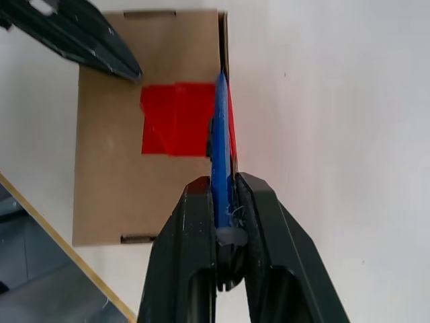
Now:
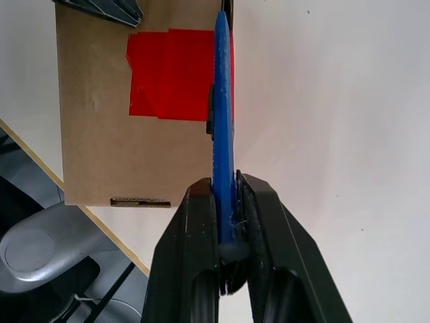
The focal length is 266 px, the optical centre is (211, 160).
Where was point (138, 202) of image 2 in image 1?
[149, 238]
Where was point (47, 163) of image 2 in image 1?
[45, 218]
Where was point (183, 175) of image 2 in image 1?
hidden
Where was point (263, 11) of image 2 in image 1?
[249, 71]
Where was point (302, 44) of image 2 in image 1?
[285, 95]
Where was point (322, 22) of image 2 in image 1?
[300, 78]
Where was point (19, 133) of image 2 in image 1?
[19, 189]
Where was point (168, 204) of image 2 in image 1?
hidden
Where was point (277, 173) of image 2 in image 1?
hidden
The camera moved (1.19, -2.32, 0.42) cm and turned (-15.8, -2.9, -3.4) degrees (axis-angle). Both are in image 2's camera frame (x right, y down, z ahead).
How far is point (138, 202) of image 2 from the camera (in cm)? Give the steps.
In image 1: (149, 238)
Lens distortion: small
With the camera's turn undone = (149, 238) rotated by (15.8, 2.9, 3.4) degrees = (163, 159)
Shift in y = 159 - 202 = -43 px
Pixels from centre = 159 - 160 = -1 px
Depth = (focal length × move down - pixels from centre × move ahead) / shift = (266 × (-2.32) - (-1) × 0.42) / (-43) = (-617.12 - (-0.42)) / (-43) = -616.7 / (-43) = 14.3 cm
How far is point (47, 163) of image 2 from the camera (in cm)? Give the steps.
In image 1: (45, 218)
Lens distortion: small
With the camera's turn undone = (45, 218) rotated by (15.8, 2.9, 3.4) degrees = (65, 134)
Shift in y = 134 - 163 = -29 px
Pixels from centre = 134 - 160 = -26 px
Depth = (focal length × move down - pixels from centre × move ahead) / shift = (266 × (-2.32) - (-26) × 0.42) / (-29) = (-617.12 - (-10.92)) / (-29) = -606.2 / (-29) = 20.9 cm
